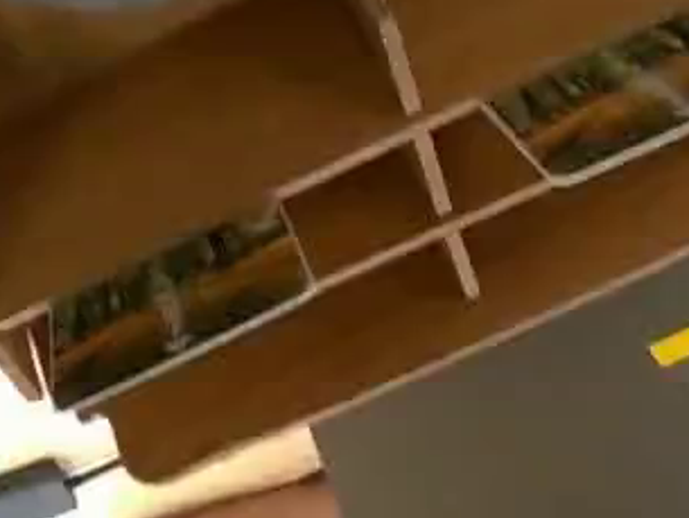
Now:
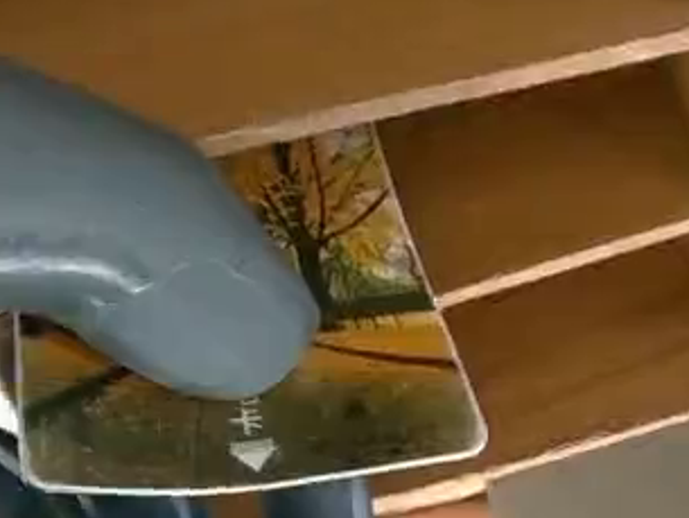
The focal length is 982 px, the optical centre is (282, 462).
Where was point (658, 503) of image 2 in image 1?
[453, 446]
